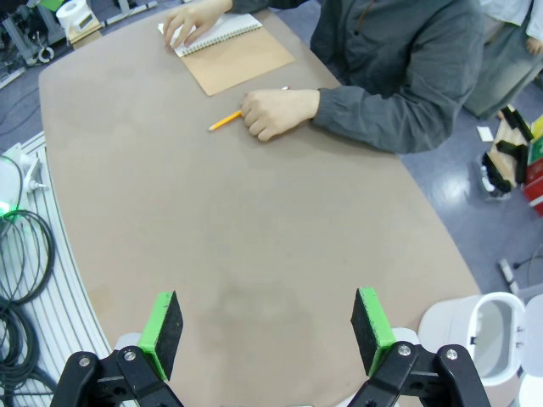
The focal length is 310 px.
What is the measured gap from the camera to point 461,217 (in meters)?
1.54

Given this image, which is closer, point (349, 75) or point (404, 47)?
point (404, 47)

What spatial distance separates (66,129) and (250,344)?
533mm

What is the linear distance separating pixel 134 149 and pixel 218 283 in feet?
0.92

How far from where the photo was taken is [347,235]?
0.49 metres

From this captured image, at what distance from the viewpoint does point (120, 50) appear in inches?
23.15

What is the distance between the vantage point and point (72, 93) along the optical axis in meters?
0.54

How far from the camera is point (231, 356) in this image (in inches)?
16.16

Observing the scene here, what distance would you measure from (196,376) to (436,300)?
0.41m

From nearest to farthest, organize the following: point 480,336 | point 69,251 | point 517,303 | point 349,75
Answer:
point 517,303 < point 480,336 < point 69,251 < point 349,75

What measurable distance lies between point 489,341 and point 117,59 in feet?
3.03

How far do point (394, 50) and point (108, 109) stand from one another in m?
0.58

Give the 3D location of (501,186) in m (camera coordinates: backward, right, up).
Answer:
(-1.476, 1.367, 0.136)

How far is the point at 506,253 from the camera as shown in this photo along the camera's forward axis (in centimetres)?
150.1

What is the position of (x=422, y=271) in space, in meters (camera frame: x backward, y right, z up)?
(-0.478, 0.256, -0.107)

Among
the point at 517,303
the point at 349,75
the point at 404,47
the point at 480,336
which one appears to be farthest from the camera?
the point at 349,75

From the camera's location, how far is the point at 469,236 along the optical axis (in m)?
1.51

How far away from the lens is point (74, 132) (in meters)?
0.51

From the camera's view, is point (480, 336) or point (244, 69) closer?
point (480, 336)

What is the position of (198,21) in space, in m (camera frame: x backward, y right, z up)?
(-0.550, -0.156, 0.393)

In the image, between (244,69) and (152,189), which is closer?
(152,189)

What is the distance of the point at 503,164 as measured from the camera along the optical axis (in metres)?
1.55

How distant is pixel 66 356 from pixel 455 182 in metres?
1.94
